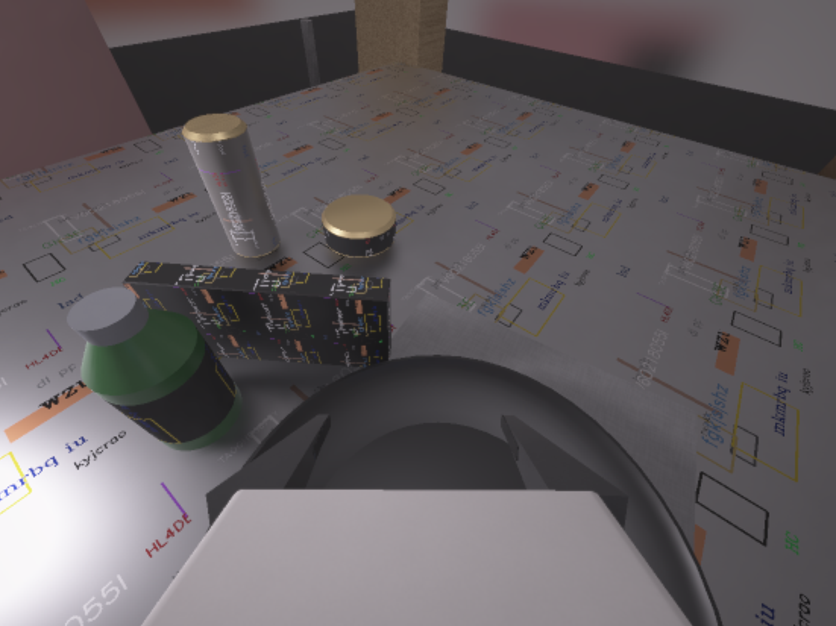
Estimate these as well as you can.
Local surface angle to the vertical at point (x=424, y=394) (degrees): 66
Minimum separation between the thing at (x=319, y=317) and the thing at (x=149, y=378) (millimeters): 18
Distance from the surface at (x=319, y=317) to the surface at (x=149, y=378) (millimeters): 103
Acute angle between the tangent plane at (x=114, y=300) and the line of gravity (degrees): 90
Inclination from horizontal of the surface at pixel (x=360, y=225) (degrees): 1
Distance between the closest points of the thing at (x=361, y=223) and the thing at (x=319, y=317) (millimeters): 119
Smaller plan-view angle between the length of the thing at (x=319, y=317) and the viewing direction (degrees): 89
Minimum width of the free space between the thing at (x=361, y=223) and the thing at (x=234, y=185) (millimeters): 51
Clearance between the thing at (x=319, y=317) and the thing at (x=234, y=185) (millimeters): 107
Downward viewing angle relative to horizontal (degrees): 49
